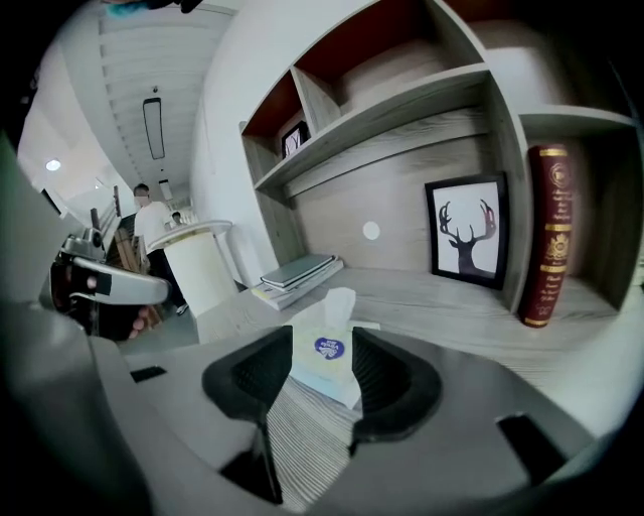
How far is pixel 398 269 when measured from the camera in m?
0.376

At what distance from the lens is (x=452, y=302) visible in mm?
210

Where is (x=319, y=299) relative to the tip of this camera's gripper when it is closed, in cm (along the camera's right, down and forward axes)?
(0.0, 5.1, 24.2)

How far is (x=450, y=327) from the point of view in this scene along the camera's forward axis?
0.561 ft

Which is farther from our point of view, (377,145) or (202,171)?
(202,171)

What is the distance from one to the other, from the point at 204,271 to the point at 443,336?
0.964 m

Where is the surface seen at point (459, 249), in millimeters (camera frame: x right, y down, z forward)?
(268, -12, 238)

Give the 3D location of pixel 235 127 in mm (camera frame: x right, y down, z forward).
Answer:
(-514, -760, 670)

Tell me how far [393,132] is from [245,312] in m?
0.549

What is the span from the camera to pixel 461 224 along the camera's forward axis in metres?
0.222

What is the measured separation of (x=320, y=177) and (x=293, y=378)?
0.472m

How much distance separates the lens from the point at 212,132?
938 millimetres

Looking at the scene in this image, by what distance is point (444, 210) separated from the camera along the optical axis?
0.243 metres

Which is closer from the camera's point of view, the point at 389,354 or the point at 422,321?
the point at 389,354

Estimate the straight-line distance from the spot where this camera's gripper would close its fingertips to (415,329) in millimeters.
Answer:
180

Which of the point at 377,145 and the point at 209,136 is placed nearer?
the point at 377,145

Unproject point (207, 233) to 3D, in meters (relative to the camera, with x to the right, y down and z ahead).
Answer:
(-0.630, -0.122, 0.717)

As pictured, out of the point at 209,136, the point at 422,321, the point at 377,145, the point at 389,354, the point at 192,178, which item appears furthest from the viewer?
the point at 192,178

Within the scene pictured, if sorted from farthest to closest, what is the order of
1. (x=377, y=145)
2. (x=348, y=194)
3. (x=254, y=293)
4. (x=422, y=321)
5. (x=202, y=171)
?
(x=202, y=171), (x=254, y=293), (x=348, y=194), (x=377, y=145), (x=422, y=321)

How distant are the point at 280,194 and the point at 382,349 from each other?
57.6 centimetres

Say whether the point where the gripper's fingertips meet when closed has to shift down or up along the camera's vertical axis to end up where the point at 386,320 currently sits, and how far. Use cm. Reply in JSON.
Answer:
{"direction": "down", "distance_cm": 5.5}

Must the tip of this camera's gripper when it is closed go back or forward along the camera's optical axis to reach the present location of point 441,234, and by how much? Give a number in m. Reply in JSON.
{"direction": "forward", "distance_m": 0.158}

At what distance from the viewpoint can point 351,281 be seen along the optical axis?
15.38 inches

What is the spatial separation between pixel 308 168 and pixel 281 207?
183mm

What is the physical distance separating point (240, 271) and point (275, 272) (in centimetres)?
129.1

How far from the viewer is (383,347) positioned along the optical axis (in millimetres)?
69

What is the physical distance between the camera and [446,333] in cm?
16.6
